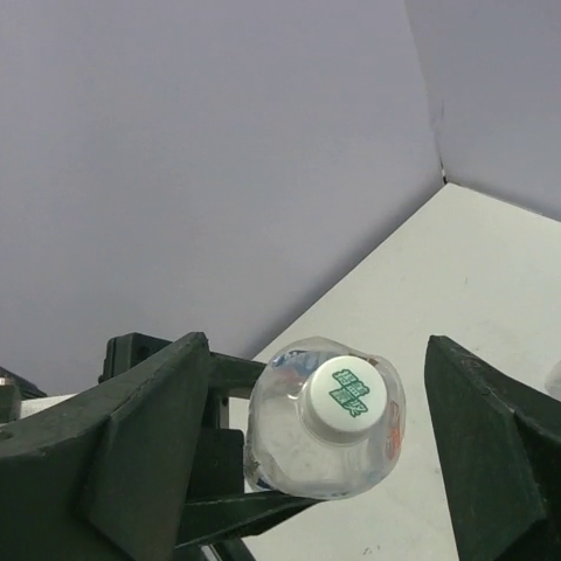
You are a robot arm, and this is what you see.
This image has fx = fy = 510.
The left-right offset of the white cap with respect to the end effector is 1.0 centimeters right.
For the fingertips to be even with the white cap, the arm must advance 1.0 centimeters.
